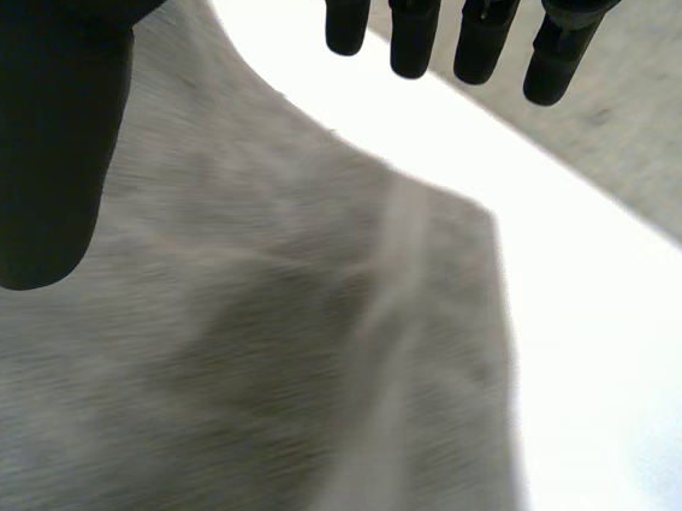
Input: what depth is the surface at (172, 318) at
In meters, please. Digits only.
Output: 0.217
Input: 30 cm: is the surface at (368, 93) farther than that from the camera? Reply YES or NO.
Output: YES
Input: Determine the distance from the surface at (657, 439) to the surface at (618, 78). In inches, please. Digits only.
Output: 17.0
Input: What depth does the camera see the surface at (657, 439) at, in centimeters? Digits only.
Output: 30.8
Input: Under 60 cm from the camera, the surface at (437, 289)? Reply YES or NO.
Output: YES
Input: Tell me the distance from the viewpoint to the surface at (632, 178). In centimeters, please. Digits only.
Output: 59.7
